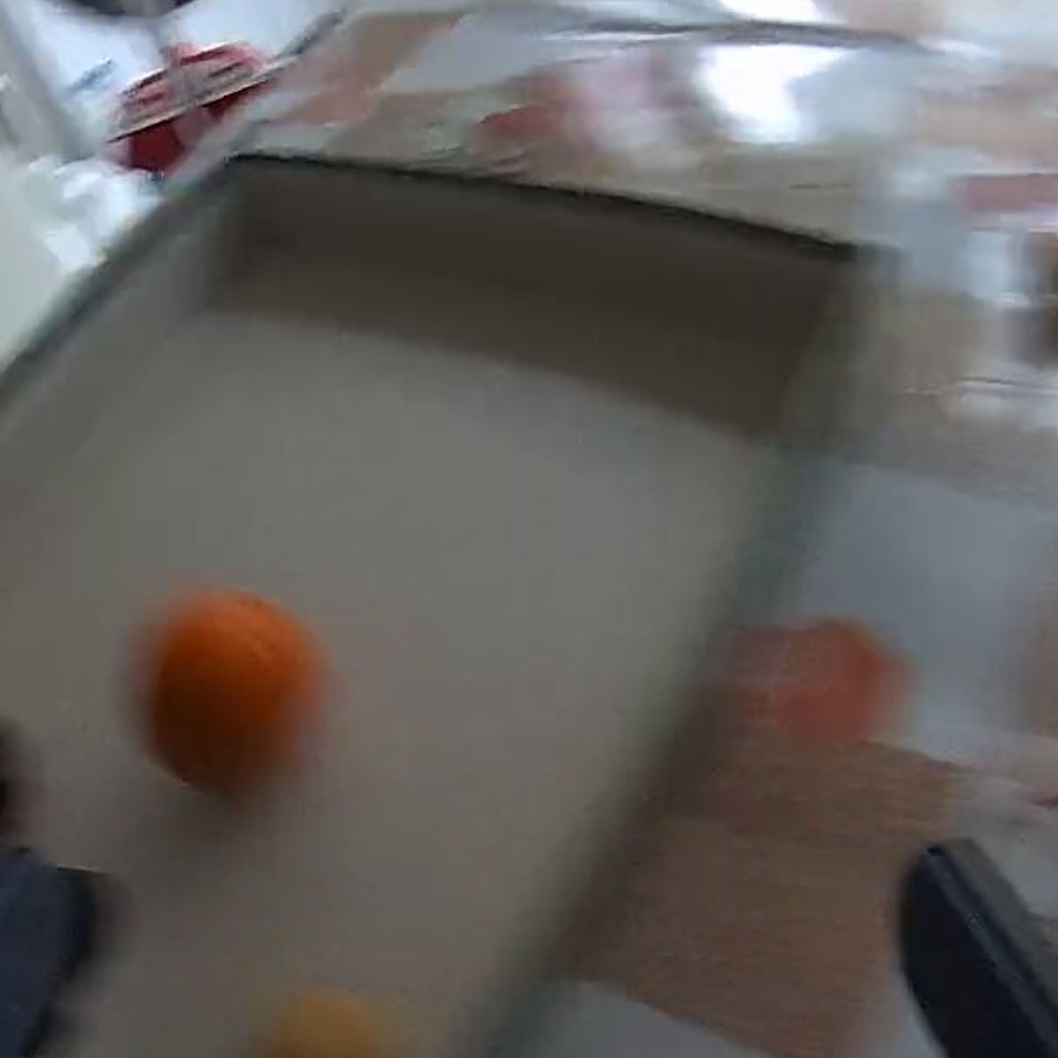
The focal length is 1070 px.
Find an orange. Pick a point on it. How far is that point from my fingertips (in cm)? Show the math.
Where the fingertips would meet: at (482, 854), depth: about 12.9 cm
Orange: at (236, 670), depth: about 19.6 cm
Ahead = object depth - fingertip depth = 19.6 - 12.9 = 6.7 cm
Right of the fingertips: about -4.6 cm
Down from the fingertips: about -1.6 cm
Straight-line distance = sqrt(ahead^2 + right^2 + down^2) = sqrt(6.7^2 + (-4.6)^2 + (-1.6)^2) = 8.3 cm
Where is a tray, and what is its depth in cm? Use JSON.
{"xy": [505, 434], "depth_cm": 25.7}
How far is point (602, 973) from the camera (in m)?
0.18
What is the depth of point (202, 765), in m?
0.20
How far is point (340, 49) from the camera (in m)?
0.42
